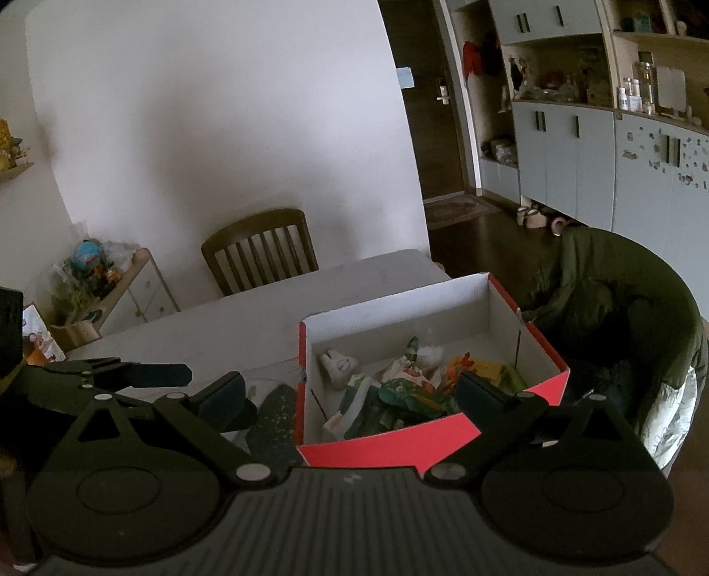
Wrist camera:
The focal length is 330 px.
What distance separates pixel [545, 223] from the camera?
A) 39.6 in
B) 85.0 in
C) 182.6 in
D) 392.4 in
B
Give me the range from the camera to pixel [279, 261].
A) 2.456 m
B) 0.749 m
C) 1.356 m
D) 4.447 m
C
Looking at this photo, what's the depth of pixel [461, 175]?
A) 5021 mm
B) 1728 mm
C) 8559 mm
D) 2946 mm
D
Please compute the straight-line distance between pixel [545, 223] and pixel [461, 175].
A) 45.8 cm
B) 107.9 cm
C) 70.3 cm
B
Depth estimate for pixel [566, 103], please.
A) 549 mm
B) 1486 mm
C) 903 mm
B
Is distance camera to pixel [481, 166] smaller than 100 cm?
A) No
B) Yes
A
